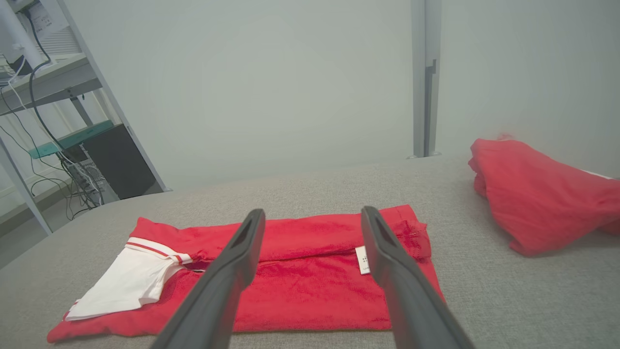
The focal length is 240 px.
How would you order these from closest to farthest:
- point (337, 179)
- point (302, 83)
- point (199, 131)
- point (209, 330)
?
point (209, 330) < point (337, 179) < point (302, 83) < point (199, 131)

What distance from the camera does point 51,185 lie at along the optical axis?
5.532 feet

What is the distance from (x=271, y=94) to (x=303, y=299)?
651 millimetres

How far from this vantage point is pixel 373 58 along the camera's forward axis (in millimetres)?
638

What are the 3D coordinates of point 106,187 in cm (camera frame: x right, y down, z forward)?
(-117.1, -3.4, 135.2)

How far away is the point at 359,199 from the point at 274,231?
0.138 meters

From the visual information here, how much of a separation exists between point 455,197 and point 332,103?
0.495 metres

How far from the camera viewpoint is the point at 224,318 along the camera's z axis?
0.069 m

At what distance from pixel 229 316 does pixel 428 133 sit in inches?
30.53

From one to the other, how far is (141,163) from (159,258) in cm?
182.8

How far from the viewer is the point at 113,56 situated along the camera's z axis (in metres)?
0.742

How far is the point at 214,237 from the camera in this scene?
0.330 metres

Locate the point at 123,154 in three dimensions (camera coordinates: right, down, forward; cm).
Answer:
(-123.9, -25.7, 157.2)

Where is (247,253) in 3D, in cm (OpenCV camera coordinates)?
(-2.2, 2.1, 8.4)

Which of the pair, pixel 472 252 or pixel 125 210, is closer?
pixel 472 252

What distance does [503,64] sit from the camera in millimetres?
592

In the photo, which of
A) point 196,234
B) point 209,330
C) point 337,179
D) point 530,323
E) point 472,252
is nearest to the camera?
point 209,330

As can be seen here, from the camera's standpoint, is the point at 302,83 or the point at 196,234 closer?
the point at 196,234

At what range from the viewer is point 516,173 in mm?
260

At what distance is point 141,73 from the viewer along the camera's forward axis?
29.85 inches

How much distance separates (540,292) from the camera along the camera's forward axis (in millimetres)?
199

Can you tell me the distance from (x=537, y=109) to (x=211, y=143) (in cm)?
100.3

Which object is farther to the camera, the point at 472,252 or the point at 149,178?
the point at 149,178
